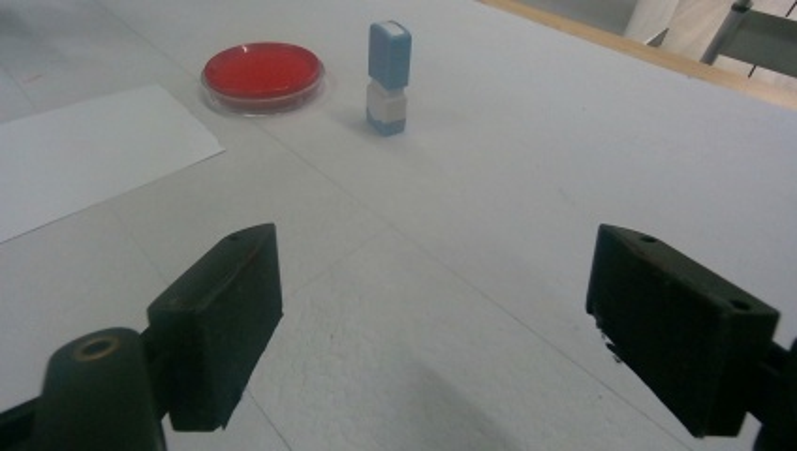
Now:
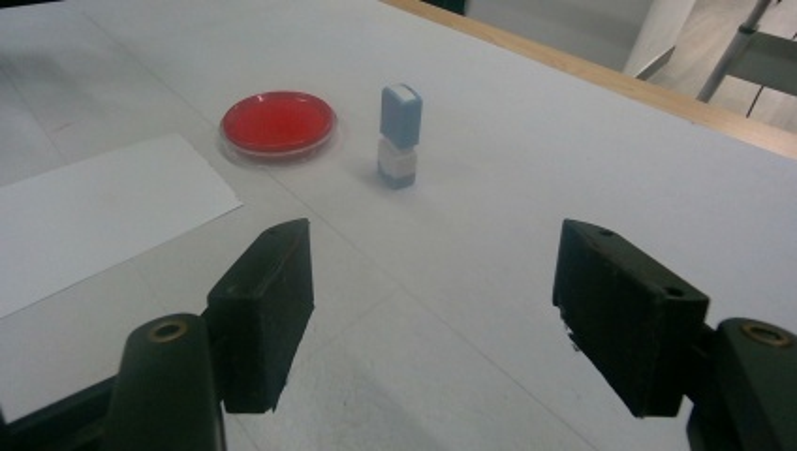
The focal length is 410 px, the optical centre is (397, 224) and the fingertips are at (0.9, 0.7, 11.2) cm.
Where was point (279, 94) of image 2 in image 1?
[263, 45]
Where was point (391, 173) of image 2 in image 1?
[381, 119]
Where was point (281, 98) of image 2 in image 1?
[265, 49]
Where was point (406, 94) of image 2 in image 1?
[395, 30]
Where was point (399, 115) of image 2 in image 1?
[387, 51]
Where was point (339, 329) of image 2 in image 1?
[326, 265]
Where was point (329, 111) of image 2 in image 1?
[316, 61]
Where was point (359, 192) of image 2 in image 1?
[348, 139]
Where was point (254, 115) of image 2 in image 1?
[237, 64]
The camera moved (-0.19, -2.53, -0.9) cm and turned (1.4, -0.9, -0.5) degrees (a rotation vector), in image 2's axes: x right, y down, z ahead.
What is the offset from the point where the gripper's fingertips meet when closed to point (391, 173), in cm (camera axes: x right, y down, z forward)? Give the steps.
Match in image 1: (381, 119)
Lens distortion: small
Corrected for the turn = (381, 119) rotated by (-1.4, 0.9, 0.5) degrees = (388, 130)
Shift in y = 130 − 173 = -43 px
Pixels from centre = 130 − 224 = -94 px
Depth = (focal length × move down − pixels from centre × move ahead) ÷ shift = (410 × (-2.53) − (-94) × (-0.9)) ÷ (-43) = (-1037.3 − 84.6) ÷ (-43) = -1121.9 ÷ (-43) = 26.1 cm
Right of the camera = (x − centre x) × depth ÷ focal length = (391 − 397) × 26.1 ÷ 410 = -0.4 cm
Down from the camera = (y − centre y) × depth ÷ focal length = (173 − 224) × 26.1 ÷ 410 = -3.2 cm
Offset = (right, down, depth) − fingertips = (-0.4, -3.2, 26.1) − (0.9, 0.7, 11.2) = (-1.3, -3.9, 14.9) cm
Is that point where the fingertips would close? no
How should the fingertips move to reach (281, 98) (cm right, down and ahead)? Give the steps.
Match in image 1: (265, 49)
Lens distortion: small
Corrected for the turn = (265, 49) rotated by (-1.4, 0.9, 0.5) degrees = (275, 60)
Shift in y = 60 − 98 = -38 px
Pixels from centre = 60 − 224 = -164 px
Depth = (focal length × move down − pixels from centre × move ahead) ÷ shift = (410 × (-2.53) − (-164) × (-0.9)) ÷ (-38) = (-1037.3 − 147.6) ÷ (-38) = -1184.9 ÷ (-38) = 31.2 cm
Right of the camera = (x − centre x) × depth ÷ focal length = (281 − 397) × 31.2 ÷ 410 = -8.8 cm
Down from the camera = (y − centre y) × depth ÷ focal length = (98 − 224) × 31.2 ÷ 410 = -9.6 cm
Offset = (right, down, depth) − fingertips = (-8.8, -9.6, 31.2) − (0.9, 0.7, 11.2) = (-9.7, -10.3, 20.0) cm
Is that point where the fingertips would close? no
